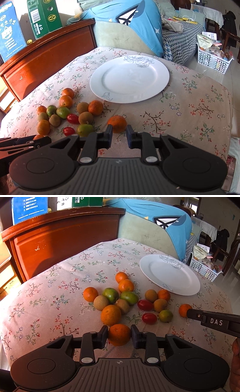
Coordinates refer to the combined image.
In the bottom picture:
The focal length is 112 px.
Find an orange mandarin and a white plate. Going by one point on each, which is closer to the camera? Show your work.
Orange mandarin: at (119, 336), depth ≈ 12.9 cm
White plate: at (169, 274), depth ≈ 31.3 cm
Comparison: 12.9 < 31.3
Answer: orange mandarin
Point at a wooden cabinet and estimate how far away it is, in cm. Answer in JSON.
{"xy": [60, 242], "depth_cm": 27.9}
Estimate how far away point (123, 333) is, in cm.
13.1
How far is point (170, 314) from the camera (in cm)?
19.4
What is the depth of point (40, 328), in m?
0.161
